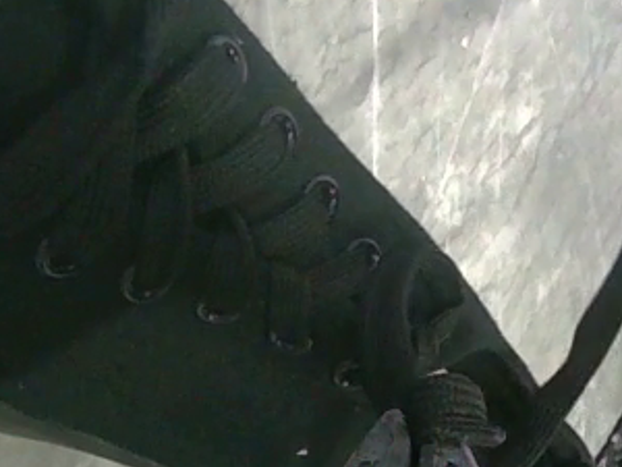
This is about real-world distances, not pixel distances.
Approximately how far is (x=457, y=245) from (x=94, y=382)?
174 mm

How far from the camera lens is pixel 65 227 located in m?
0.146

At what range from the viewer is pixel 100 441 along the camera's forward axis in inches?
6.82

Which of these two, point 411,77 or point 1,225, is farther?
point 411,77

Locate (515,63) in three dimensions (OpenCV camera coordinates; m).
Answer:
(0.076, -0.062, 0.328)

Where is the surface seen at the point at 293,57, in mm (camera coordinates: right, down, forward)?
(-3, -45, 241)

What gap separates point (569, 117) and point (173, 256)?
25.0cm

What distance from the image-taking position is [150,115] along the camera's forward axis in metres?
0.149

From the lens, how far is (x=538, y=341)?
0.375 metres

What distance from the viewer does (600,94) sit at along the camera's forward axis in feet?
1.268

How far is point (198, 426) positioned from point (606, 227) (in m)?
0.284

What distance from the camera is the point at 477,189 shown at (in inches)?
12.58

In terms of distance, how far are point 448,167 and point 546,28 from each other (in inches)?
3.14

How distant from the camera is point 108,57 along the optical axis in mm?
143

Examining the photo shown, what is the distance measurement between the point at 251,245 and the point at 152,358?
28 millimetres

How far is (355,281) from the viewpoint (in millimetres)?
181

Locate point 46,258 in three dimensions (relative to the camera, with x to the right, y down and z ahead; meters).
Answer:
(-0.041, 0.004, 0.149)

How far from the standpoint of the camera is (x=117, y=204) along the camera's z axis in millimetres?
149

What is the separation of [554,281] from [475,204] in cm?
8.2

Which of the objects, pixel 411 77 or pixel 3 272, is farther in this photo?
pixel 411 77
